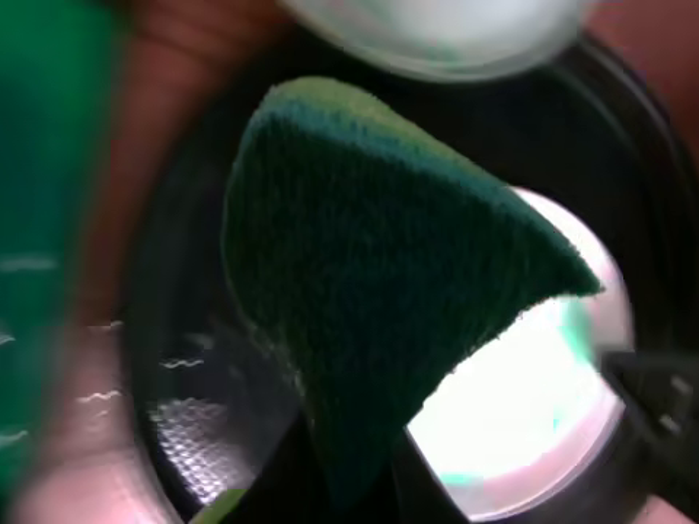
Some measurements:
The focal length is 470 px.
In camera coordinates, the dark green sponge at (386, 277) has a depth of 0.07 m.
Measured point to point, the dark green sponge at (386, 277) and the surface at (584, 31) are 0.27 m apart.
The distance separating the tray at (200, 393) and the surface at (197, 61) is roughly 0.17 m.
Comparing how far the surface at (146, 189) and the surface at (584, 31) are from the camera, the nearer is the surface at (146, 189).
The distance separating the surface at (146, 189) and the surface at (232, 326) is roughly 0.08 m.
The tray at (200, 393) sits 0.24 m from the camera.
